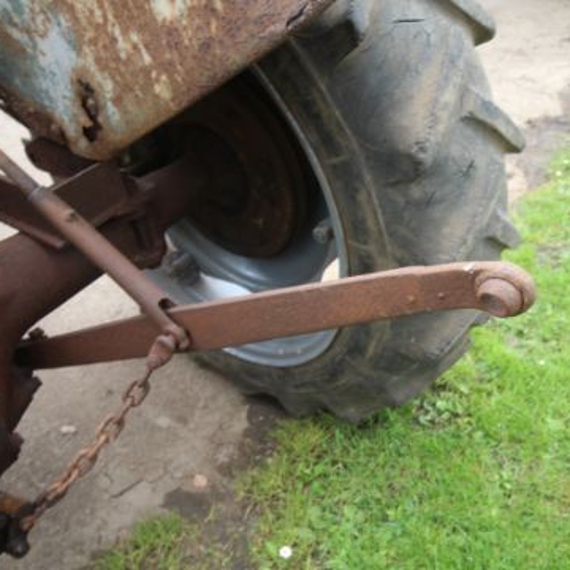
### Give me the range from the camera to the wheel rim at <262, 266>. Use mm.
Approximately 2307mm.

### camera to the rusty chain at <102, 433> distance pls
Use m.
Approximately 1.451m.

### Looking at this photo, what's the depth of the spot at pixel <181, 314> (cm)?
Approximately 151.2cm.

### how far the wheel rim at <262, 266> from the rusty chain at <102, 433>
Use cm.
Approximately 92.2cm.

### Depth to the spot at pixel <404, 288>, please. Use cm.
Approximately 128.8cm.

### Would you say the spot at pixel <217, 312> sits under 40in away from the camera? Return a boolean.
False

